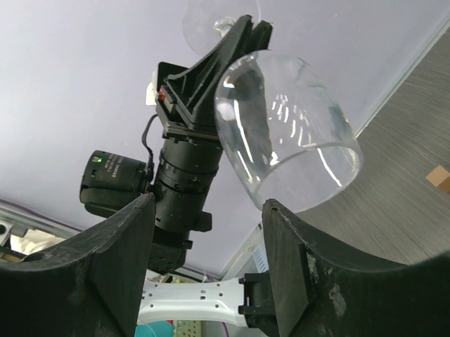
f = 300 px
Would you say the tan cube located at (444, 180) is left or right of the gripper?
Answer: Right, that's it.
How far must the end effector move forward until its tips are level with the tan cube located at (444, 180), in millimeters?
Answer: Looks like 168 mm.
